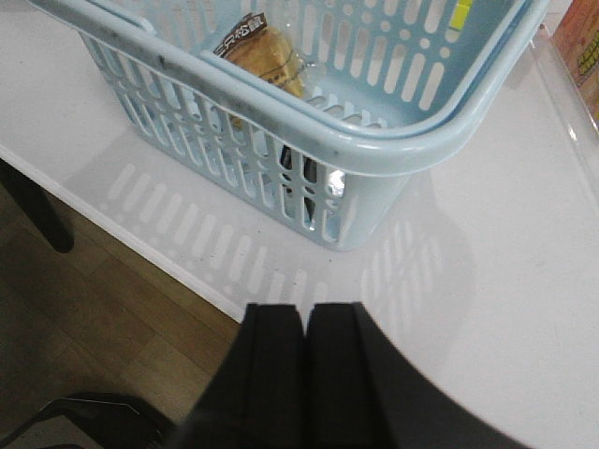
sensor-to-point x=451, y=376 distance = 34.7cm.
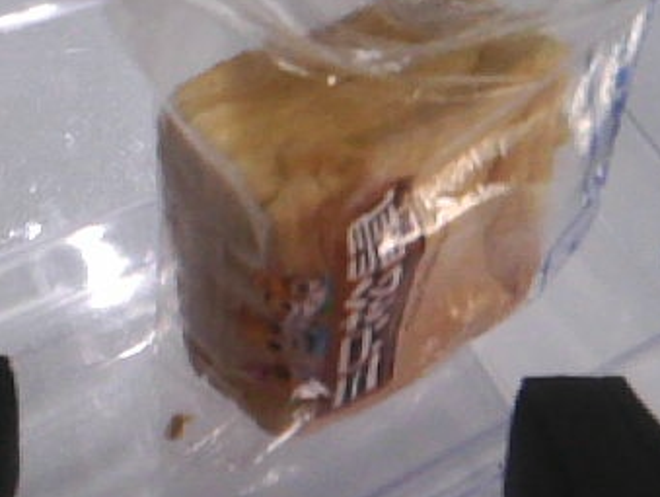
sensor-to-point x=476, y=100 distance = 16.8cm.
